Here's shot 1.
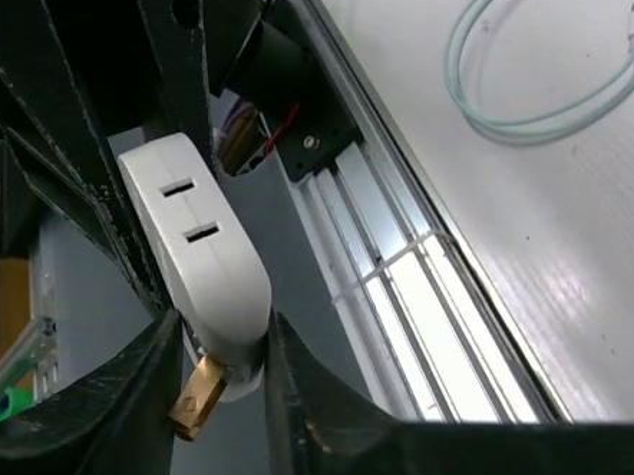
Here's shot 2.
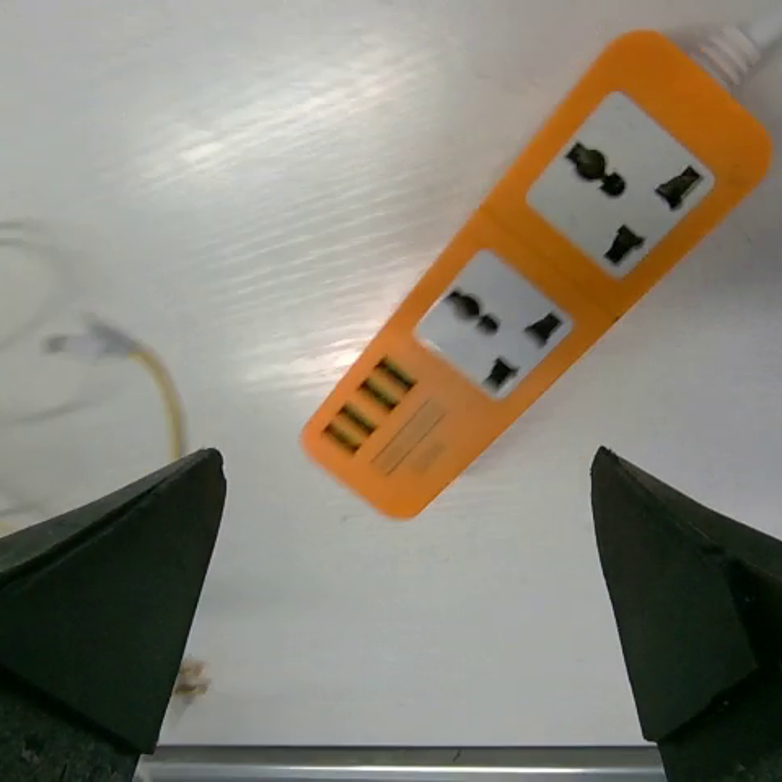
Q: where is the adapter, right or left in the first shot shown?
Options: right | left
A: left
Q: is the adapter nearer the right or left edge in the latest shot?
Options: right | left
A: right
